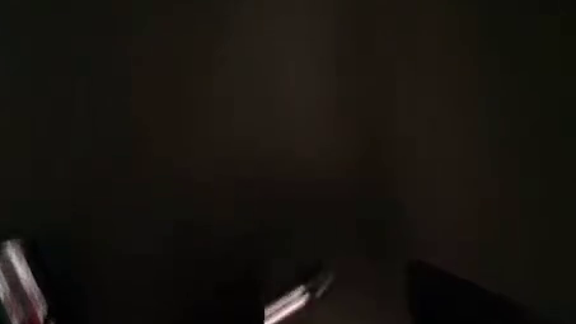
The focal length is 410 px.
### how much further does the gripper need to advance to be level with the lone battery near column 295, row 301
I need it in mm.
56 millimeters.

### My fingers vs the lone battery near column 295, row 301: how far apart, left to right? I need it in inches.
0.4 inches left.

